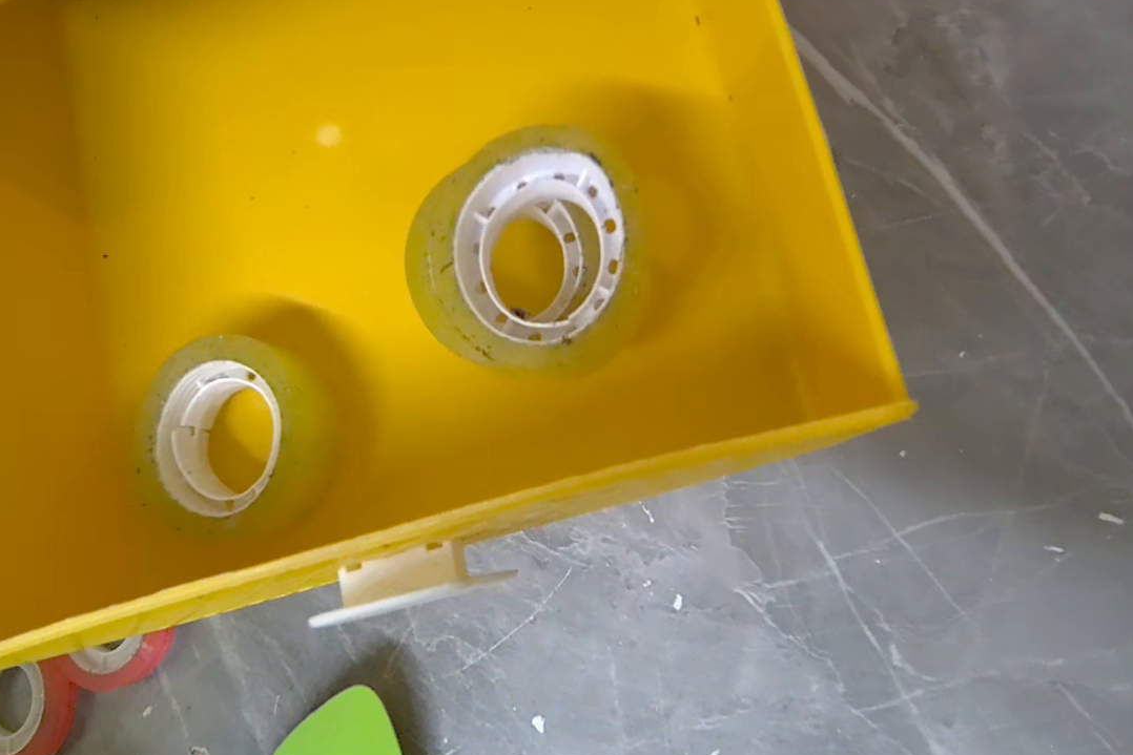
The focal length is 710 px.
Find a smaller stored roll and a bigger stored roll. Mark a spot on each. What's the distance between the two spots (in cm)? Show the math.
Smaller stored roll: pixel (313, 423), depth ≈ 17.6 cm
Bigger stored roll: pixel (439, 281), depth ≈ 16.2 cm
Offset across the image ≈ 4.5 cm
Depth offset = 17.6 - 16.2 = 1.4 cm
Total distance = sqrt(offset across the image^2 + depth offset^2) = sqrt(4.5^2 + 1.4^2) = 4.7 cm
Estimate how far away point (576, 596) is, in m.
0.240
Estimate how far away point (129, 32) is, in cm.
21.1
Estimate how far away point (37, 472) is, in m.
0.171
